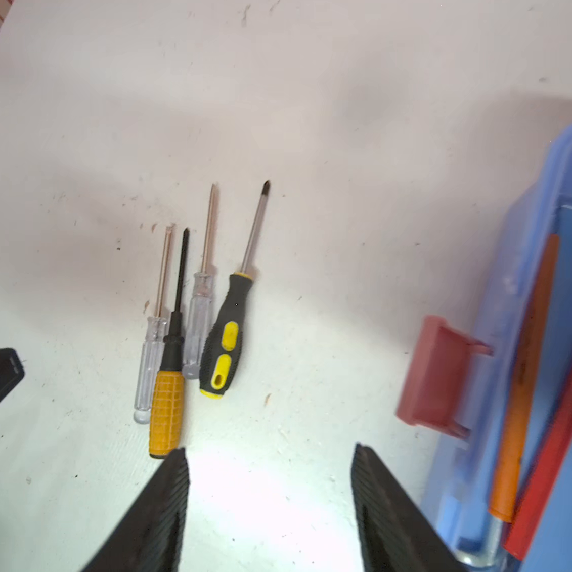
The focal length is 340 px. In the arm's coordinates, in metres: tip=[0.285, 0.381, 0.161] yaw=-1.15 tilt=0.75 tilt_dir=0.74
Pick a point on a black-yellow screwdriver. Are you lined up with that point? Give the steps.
Black-yellow screwdriver: at (224, 340)
Spot straight below the gripper: (320, 403)
Offset right in the image ≈ -0.061 m
Offset up in the image ≈ 0.039 m
Image right, in the arm's axes = (cos(yaw), sin(yaw)) = (cos(-1.15), sin(-1.15)) = (0.408, -0.913)
Image up, in the arm's axes = (-sin(yaw), cos(yaw)) = (0.913, 0.408)
Move = offset right × image right + offset up × image up = -0.061 × (0.408, -0.913) + 0.039 × (0.913, 0.408) = (0.011, 0.072) m
Target = tip + move = (0.285, 0.381) + (0.011, 0.072) = (0.296, 0.453) m
Length of the move = √(0.011² + 0.072²) = 0.073 m
Lined up (within 0.02 m)? 0.073 ≥ 0.02, so no
